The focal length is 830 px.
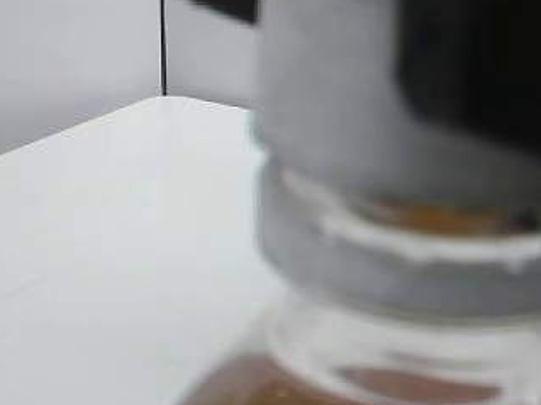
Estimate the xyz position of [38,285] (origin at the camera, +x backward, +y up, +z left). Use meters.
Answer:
(-0.356, -0.034, 0.094)

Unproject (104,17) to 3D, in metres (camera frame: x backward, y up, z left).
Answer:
(-0.576, 0.121, 0.108)

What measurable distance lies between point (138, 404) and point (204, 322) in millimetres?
54

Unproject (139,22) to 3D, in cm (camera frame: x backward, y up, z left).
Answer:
(-60.2, 12.4, 8.9)

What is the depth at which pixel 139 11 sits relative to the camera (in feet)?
1.969

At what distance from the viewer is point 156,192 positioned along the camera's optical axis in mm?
448

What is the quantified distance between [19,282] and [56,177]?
0.108 metres

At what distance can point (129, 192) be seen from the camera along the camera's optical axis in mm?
445

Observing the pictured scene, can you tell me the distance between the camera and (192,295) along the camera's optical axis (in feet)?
1.170

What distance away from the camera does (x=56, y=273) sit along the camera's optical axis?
0.366 meters

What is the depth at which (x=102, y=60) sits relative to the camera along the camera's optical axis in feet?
1.910

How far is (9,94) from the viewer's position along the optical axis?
0.528 meters

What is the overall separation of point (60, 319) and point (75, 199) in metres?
0.109

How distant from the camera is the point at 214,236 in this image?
1.333 ft

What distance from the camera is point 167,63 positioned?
2.058 ft
